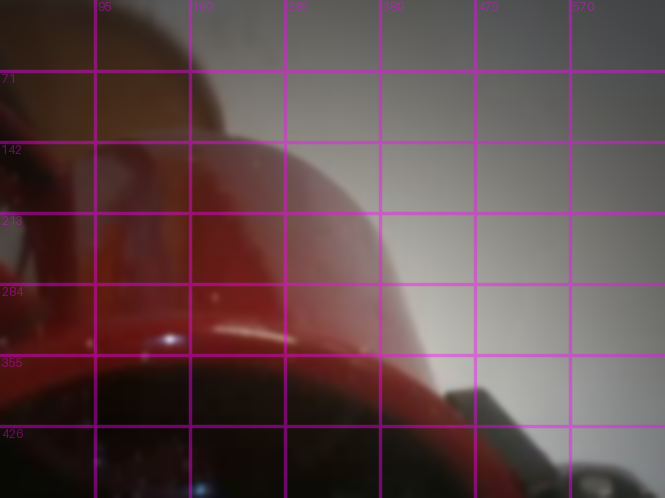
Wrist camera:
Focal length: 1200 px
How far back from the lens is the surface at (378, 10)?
Approx. 46.6 centimetres.
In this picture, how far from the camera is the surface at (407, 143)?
Approx. 44.6 centimetres.
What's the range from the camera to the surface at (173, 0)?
Approx. 46.9 centimetres.
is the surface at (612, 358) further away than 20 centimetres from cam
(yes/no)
Yes.
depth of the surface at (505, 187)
Approx. 43.9 centimetres.
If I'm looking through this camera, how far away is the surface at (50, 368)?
Approx. 12.1 centimetres.
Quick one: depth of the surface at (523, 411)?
Approx. 41.0 centimetres.
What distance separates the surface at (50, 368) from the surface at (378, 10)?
Approx. 36.4 centimetres.
